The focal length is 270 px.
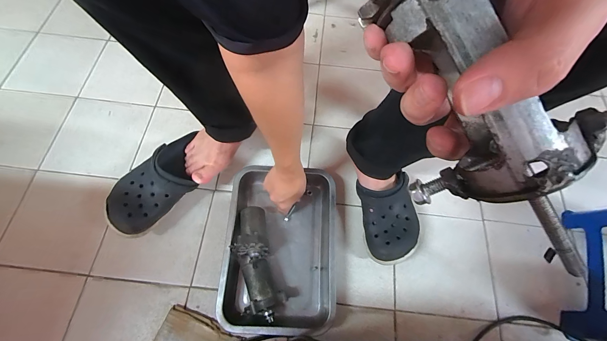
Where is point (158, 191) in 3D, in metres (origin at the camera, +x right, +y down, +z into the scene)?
(-0.277, 0.040, 0.515)

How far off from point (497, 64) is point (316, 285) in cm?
51.4

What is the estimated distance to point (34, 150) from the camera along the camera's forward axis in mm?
636

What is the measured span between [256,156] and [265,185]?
0.409ft

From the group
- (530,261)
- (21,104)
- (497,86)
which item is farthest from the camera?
(21,104)

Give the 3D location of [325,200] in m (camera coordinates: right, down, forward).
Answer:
(0.048, 0.065, 0.590)

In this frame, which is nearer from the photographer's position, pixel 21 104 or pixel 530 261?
pixel 530 261

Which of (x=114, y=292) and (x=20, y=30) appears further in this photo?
(x=20, y=30)

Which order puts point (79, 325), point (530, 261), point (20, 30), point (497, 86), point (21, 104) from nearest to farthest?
point (497, 86)
point (79, 325)
point (530, 261)
point (21, 104)
point (20, 30)

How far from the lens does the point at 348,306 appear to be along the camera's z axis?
0.53 m

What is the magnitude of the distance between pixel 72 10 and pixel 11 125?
36.0 cm

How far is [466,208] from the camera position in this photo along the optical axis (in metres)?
0.62

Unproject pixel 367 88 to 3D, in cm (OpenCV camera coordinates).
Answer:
(18.1, -23.2, 75.9)

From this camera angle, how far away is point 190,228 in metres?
0.57

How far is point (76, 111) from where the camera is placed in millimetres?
673

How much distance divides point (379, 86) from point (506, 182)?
68.6cm

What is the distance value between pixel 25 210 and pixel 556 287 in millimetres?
1125

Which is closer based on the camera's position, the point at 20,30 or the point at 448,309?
the point at 448,309

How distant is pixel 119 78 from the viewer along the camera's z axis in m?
0.71

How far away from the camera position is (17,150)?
0.64 meters

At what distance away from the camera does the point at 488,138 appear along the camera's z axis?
14.5 cm

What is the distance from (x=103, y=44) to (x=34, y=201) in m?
0.46

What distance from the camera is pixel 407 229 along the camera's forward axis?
1.714 feet
